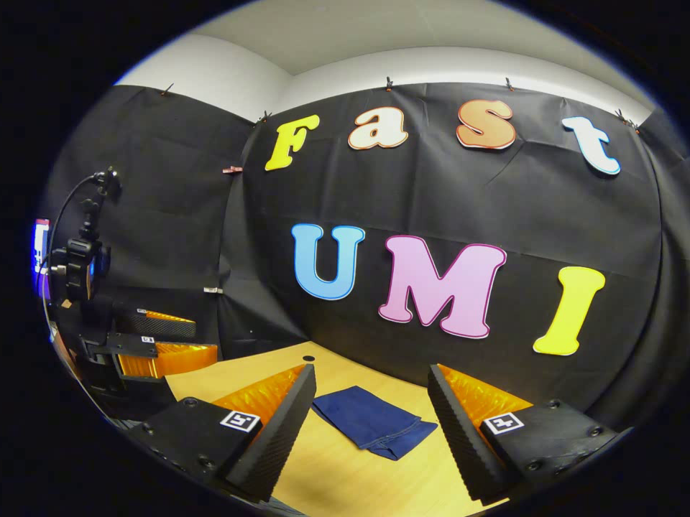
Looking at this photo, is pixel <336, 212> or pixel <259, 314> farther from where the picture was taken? pixel <259, 314>
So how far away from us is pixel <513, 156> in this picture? about 0.500 meters
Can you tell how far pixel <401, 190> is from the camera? about 0.698 meters
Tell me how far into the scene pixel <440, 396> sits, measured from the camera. about 0.101 meters
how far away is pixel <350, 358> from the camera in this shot about 0.935 meters
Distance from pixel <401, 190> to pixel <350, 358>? about 0.809 meters
